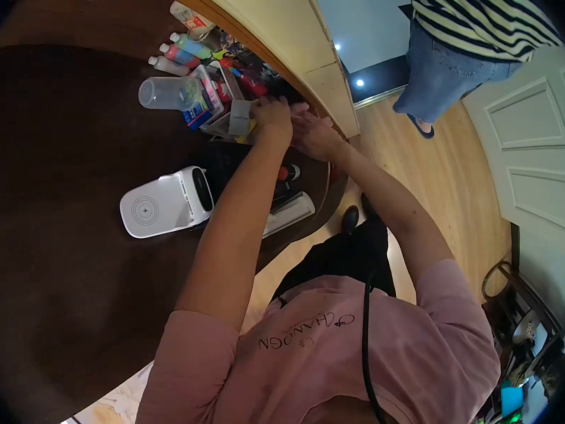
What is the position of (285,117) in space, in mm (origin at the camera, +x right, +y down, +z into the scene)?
(7, -179, 388)

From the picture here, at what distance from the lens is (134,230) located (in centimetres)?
26.7

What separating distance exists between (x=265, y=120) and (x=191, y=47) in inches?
11.92

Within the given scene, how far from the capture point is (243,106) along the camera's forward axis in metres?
0.473

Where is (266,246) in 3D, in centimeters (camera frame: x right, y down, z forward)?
(-4.4, 9.4, 59.9)

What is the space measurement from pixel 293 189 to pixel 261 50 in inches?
14.67

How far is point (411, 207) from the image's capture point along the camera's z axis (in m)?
0.311

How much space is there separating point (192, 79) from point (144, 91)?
0.463 ft

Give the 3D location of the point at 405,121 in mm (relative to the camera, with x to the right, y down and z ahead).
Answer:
(714, -518, 1027)

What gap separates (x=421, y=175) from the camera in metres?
1.077

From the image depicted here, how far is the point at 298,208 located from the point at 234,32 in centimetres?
39.3

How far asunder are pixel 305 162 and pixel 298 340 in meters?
0.425

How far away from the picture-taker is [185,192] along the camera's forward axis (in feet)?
1.078

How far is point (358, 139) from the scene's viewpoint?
1.156 m

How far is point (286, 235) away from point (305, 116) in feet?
1.027

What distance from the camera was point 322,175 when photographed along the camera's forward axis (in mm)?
540

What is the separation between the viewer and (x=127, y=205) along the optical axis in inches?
10.39

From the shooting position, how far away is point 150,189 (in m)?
0.293
